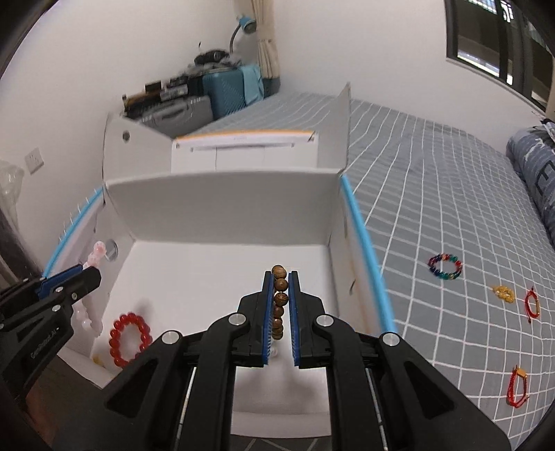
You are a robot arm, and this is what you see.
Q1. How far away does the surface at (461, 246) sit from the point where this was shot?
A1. Approx. 29.6 cm.

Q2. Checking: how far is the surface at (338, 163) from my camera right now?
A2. Approx. 25.4 cm.

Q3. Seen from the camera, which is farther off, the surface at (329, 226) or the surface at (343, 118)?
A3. The surface at (329, 226).

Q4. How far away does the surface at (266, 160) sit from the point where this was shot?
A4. Approx. 44.5 cm.

